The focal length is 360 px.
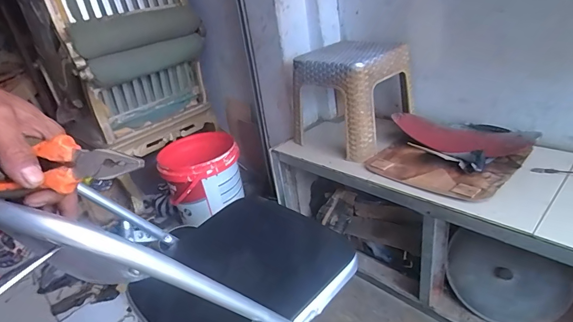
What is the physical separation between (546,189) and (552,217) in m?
0.121

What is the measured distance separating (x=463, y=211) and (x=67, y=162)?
2.608 feet

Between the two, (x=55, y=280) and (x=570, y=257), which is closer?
(x=570, y=257)

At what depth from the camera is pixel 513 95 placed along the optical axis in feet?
3.512

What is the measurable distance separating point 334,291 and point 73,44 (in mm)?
1229

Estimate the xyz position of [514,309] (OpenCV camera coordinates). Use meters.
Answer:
(0.583, 0.379, 0.903)

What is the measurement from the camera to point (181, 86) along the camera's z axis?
1.679m

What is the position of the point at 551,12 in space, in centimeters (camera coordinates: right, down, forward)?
(66.9, -37.7, 89.7)

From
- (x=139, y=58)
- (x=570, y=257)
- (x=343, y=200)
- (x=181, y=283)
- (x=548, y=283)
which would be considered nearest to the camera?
(x=181, y=283)

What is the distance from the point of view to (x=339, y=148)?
121.7 cm

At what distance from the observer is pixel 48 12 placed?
4.121 feet

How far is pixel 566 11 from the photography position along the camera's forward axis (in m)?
0.869

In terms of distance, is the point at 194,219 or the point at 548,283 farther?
the point at 194,219

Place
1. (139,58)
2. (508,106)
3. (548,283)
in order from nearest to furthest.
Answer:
1. (548,283)
2. (508,106)
3. (139,58)

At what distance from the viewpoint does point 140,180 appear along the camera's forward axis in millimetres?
1568

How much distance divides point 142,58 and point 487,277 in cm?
145.0

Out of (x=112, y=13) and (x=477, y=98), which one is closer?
(x=477, y=98)

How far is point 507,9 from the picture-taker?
97.1 cm

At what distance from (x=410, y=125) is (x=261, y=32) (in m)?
0.603

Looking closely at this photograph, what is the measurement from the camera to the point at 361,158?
3.536ft

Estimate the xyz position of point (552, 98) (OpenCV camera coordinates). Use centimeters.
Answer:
(74.4, -17.4, 99.2)

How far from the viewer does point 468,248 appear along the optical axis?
3.109 ft

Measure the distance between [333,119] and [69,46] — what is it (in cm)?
98.7
